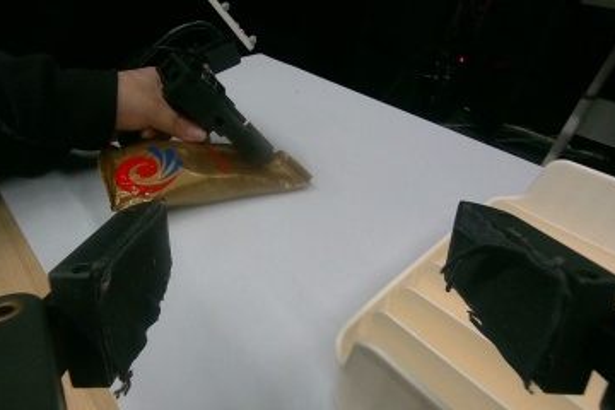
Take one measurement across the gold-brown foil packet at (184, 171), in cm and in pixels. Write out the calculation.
Actual size: about 18.4 cm
Endpoints: (102, 178), (296, 162)
Size in pixels = sqrt((296 - 102)^2 + (178 - 162)^2) = 195 px
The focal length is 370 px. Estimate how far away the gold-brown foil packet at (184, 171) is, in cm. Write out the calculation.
Distance = focal length * actual size / size in pixels = 370 * 18.4 / 195 = 34.9 cm
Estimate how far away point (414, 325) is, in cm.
20.7
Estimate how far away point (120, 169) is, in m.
0.327
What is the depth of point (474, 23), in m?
1.845
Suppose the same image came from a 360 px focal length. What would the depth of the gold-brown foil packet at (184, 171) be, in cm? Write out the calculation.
Distance = focal length * actual size / size in pixels = 360 * 18.4 / 195 = 34.0 cm
